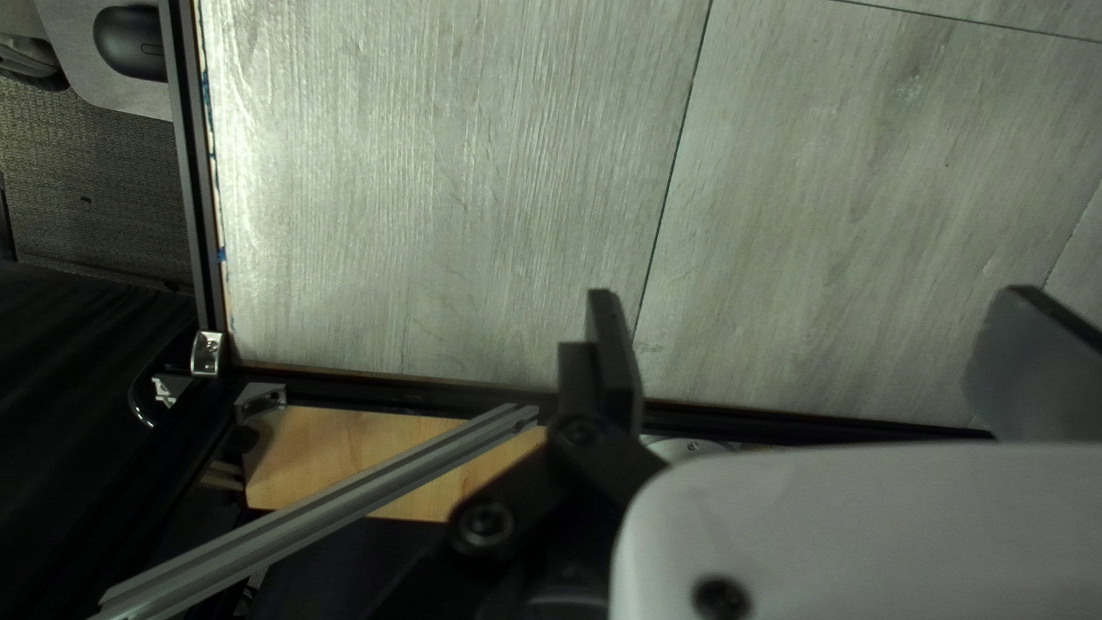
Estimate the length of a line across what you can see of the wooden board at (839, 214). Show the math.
Real size ~ 30.2 cm
Endpoints: (671, 187), (1061, 250)
Apparent size = sqrt((1061 - 671)**2 + (250 - 187)**2) = 395 px
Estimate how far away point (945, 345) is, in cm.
49.6
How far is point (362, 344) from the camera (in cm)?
48.0
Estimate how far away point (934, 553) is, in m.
0.070
